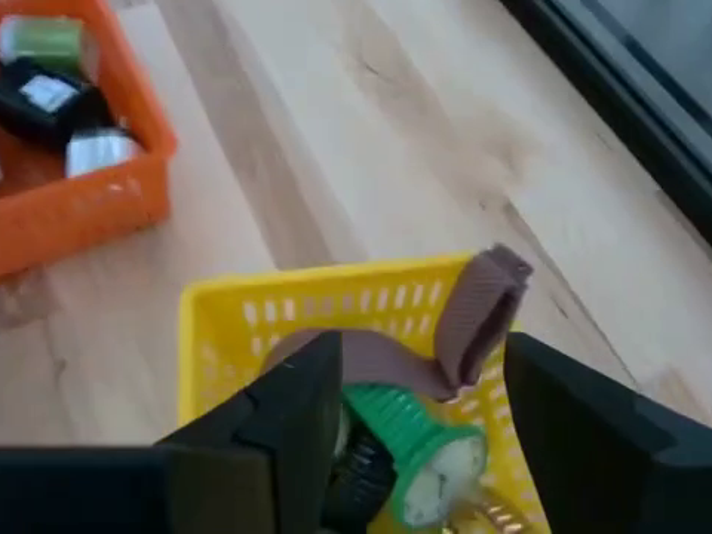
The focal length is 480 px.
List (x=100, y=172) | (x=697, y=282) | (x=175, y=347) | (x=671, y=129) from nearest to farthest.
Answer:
(x=100, y=172) < (x=175, y=347) < (x=697, y=282) < (x=671, y=129)

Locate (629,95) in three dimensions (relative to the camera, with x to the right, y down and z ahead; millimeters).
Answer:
(172, -107, 294)

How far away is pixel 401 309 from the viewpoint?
192 millimetres

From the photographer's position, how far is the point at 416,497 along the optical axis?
0.539 ft

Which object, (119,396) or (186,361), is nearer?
(186,361)

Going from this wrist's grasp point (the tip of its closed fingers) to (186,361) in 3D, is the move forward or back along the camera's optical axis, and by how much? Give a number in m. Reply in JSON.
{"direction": "forward", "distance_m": 0.043}

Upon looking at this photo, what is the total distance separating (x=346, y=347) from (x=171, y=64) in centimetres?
21.3

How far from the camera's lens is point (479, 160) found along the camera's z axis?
274 millimetres

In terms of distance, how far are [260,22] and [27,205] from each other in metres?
0.196

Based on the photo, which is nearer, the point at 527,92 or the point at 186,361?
the point at 186,361

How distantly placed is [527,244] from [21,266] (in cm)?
23.7

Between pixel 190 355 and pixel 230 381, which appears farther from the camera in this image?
pixel 230 381

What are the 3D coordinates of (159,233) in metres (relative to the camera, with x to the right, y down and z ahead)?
(-0.093, -0.016, 0.234)

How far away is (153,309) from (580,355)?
0.198m

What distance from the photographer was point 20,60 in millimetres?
234

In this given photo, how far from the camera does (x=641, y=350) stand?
228mm

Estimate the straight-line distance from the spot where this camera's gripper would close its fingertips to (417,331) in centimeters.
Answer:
9.4

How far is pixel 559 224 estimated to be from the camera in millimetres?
258

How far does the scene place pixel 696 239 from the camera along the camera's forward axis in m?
0.263

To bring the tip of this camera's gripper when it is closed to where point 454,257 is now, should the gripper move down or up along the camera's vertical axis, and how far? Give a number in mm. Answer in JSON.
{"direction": "up", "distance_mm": 23}

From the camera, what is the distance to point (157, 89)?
27.6cm

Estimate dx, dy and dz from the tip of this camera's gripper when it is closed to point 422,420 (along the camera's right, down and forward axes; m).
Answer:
(0.007, 0.033, 0.056)

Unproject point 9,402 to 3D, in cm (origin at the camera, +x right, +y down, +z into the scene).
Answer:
(-13.6, 5.3, 19.5)

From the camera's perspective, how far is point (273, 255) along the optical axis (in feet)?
0.770

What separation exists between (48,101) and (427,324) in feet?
0.642

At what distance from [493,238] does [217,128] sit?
160 millimetres

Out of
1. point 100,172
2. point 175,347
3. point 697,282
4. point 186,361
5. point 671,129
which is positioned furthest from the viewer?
point 671,129
